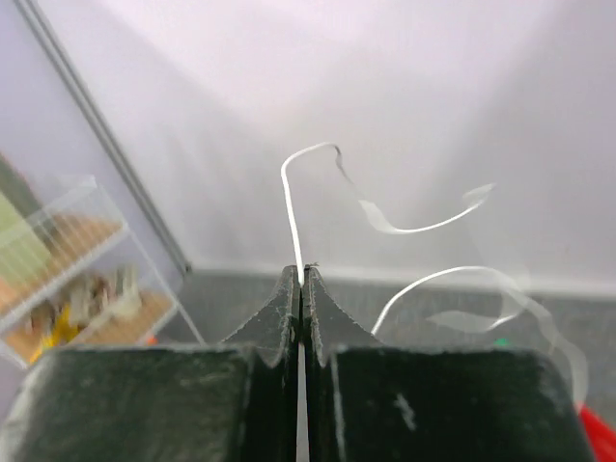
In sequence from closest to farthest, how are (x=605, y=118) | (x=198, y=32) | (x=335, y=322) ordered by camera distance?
1. (x=335, y=322)
2. (x=605, y=118)
3. (x=198, y=32)

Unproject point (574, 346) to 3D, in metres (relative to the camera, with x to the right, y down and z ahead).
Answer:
(0.452, 0.197, 0.636)

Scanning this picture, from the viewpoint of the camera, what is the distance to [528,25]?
51.4 centimetres

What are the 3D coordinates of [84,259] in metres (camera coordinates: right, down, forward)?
(-0.289, 0.038, 0.484)

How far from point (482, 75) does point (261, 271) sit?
69.7cm

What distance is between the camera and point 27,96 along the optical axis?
773mm

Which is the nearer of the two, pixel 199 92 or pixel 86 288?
pixel 86 288

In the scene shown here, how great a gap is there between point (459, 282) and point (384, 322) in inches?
7.41

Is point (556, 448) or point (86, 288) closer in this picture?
point (556, 448)

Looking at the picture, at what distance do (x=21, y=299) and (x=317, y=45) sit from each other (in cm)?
56.5

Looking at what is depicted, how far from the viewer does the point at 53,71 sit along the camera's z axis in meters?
0.821

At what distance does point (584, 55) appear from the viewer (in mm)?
513

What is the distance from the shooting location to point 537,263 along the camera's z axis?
0.733 m

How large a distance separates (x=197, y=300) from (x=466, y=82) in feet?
2.633

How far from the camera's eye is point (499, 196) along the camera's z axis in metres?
0.678

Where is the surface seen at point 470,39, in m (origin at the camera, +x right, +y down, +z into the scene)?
(0.238, -0.281, 0.548)

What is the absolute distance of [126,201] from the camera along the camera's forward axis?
98.3 centimetres

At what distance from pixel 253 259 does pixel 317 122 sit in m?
0.460

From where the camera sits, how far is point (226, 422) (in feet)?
0.101

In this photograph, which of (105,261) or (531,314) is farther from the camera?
(105,261)

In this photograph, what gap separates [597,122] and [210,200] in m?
0.788

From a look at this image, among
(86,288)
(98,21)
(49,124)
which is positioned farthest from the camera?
(49,124)

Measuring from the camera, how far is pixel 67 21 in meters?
0.780
